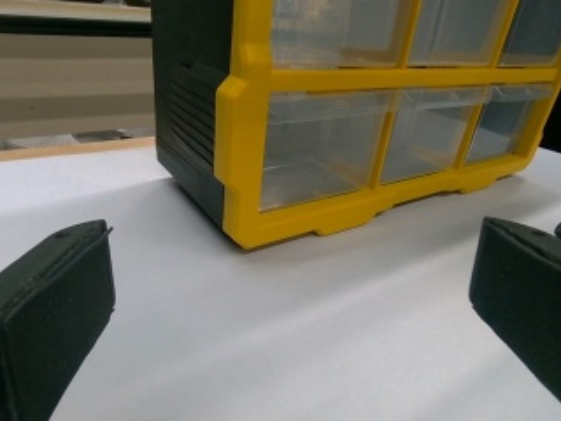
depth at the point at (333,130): 0.275 m
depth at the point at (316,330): 0.206 m
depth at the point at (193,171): 0.277 m
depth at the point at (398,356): 0.196 m
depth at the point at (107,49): 1.193 m
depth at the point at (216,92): 0.207 m
